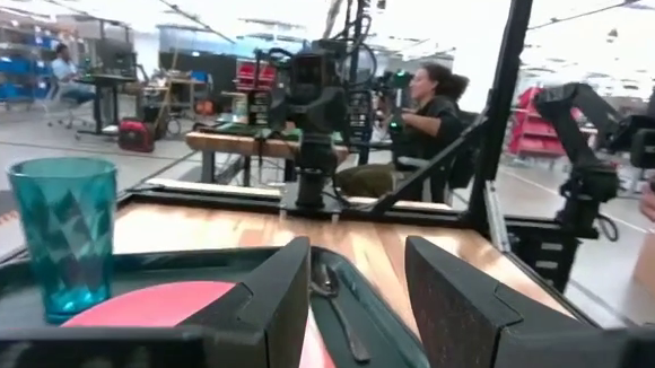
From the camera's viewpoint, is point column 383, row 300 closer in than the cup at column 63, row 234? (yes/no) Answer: no
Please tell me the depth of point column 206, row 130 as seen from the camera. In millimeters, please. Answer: roughly 1708 millimeters
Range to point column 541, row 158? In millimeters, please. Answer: roughly 5413 millimeters
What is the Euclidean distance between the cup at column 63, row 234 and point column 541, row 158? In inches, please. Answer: roughly 241.7 inches
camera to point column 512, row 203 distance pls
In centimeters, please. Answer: roughly 346.0 centimeters
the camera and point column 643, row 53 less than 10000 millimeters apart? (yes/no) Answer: yes
